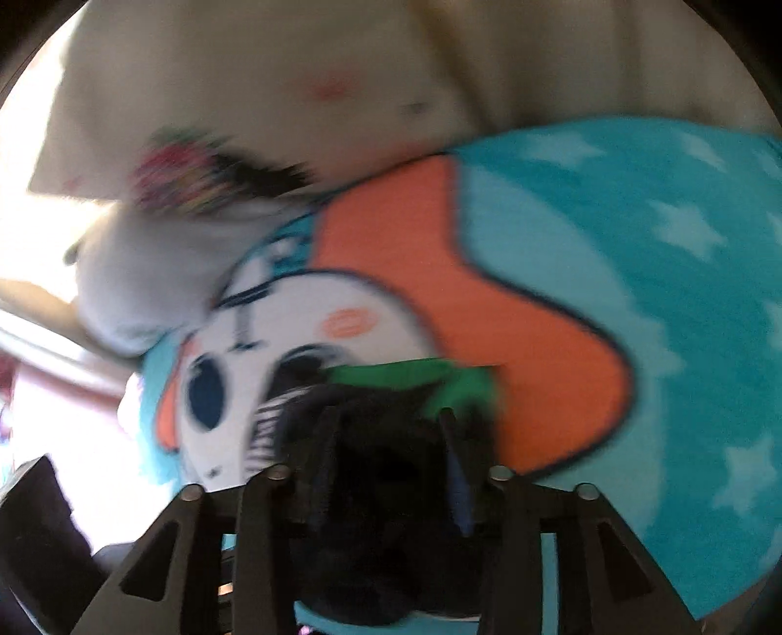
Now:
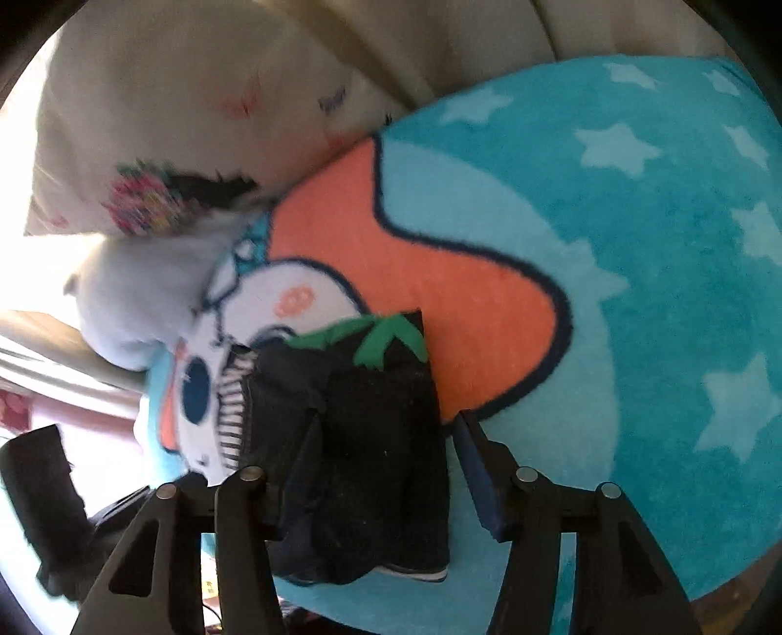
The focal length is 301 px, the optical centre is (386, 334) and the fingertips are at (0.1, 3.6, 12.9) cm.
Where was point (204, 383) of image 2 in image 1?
[219, 388]
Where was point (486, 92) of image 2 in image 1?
[573, 137]
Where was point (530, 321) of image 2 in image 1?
[600, 388]
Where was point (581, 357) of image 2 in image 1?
[638, 427]
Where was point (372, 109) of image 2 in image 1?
[454, 124]
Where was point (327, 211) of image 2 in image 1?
[392, 228]
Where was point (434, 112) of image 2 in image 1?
[516, 143]
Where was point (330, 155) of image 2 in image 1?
[395, 164]
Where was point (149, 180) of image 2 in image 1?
[190, 153]
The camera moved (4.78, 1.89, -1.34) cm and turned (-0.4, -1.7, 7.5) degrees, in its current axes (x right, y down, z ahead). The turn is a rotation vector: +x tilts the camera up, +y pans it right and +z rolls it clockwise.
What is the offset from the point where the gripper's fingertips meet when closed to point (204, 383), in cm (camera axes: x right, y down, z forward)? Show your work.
In image 1: (219, 388)
Lens distortion: too large to triangulate
Depth ≈ 29.1 cm
Right of the camera ≈ -20.5 cm
Down from the camera ≈ 5.5 cm
From the fingertips = (right, down, depth) - fingertips = (-20.5, 5.5, 29.1) - (0.1, 3.6, 12.9) = (-20.6, 1.9, 16.2) cm
Would the fingertips close on that exact spot? no
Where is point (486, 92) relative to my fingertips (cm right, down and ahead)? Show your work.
In image 1: (573, 137)
Lens distortion: too large to triangulate
Depth ≈ 17.2 cm
Right of the camera ≈ 8.0 cm
Down from the camera ≈ -19.4 cm
From the fingertips = (right, down, depth) - fingertips = (8.0, -19.4, 17.2) - (0.1, 3.6, 12.9) = (7.9, -23.0, 4.3) cm
Would the fingertips close on that exact spot? no
